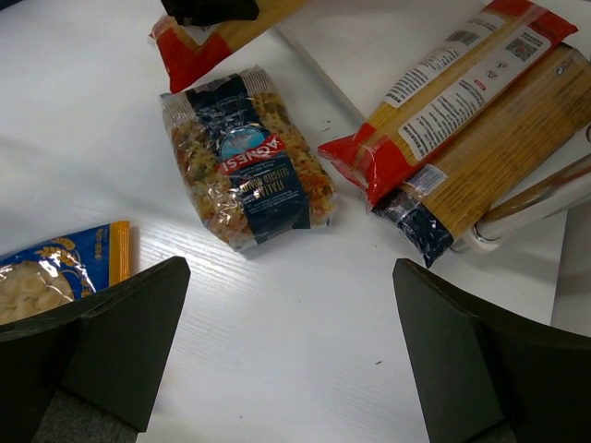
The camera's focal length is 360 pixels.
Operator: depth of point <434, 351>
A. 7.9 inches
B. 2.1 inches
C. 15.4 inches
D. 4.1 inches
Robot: D
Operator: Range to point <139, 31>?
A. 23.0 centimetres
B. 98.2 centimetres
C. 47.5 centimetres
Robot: C
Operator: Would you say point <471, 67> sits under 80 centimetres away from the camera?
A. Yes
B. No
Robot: A
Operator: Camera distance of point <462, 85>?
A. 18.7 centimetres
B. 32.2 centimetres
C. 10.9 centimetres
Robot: B
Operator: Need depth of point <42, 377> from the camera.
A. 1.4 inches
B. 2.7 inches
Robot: B
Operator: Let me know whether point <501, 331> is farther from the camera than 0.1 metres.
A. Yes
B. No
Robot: B
